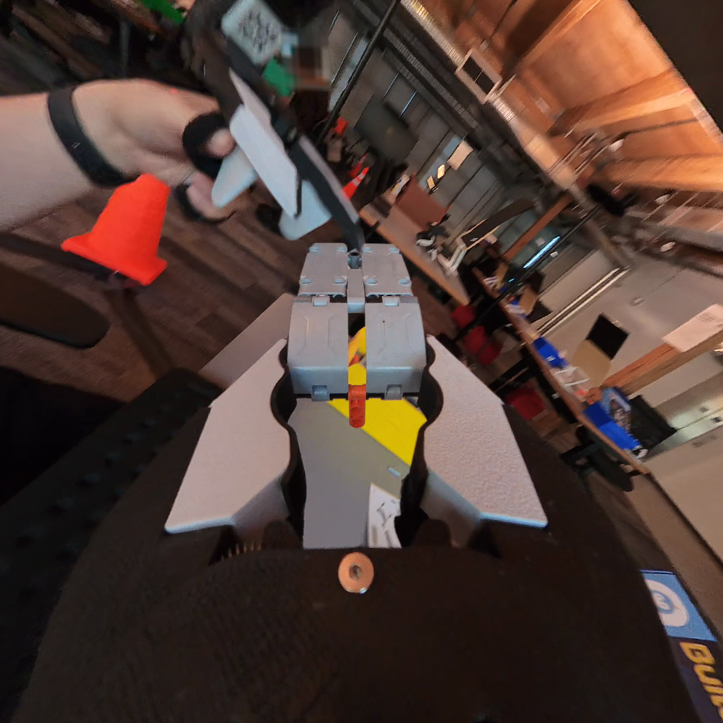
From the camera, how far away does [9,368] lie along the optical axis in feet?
1.246

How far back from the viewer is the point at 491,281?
4.551 metres

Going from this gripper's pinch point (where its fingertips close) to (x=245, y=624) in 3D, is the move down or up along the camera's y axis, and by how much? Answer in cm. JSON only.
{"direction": "down", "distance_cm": 5.2}

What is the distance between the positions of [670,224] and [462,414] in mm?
5818

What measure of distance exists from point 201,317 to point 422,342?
1.558 metres

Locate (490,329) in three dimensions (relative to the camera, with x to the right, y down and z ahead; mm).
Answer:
(1670, -411, 3916)

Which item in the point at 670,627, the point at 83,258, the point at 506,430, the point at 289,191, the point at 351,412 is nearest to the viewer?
the point at 506,430

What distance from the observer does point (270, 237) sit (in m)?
2.559

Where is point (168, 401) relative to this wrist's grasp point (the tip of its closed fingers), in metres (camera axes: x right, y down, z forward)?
(-0.198, 0.054, 0.161)

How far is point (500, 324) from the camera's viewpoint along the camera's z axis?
3.662 m

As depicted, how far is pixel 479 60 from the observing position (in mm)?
4856

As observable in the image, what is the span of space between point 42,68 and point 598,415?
4405 mm

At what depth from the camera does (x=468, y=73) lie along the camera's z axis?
496.9cm

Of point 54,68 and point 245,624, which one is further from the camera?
point 54,68

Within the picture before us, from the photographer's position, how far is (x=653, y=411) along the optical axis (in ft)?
9.115

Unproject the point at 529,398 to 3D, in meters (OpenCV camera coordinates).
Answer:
(1.831, 0.409, 3.311)

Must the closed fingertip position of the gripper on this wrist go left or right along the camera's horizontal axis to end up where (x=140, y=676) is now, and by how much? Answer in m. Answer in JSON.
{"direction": "left", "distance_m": 0.028}

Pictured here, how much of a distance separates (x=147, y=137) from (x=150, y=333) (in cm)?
124.1

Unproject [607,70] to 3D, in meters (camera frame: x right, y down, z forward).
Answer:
(3.228, -3.816, 3.979)

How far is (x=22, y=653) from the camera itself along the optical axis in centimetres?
16.7

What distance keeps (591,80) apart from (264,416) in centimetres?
675.1

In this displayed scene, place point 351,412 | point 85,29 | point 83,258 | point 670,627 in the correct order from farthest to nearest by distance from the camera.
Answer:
point 85,29
point 83,258
point 670,627
point 351,412

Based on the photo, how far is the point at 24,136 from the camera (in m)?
0.198

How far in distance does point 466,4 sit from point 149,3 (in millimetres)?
4605

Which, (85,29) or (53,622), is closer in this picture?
(53,622)

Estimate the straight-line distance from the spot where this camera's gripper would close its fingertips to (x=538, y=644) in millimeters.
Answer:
125

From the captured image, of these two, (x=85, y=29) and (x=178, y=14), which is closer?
(x=85, y=29)
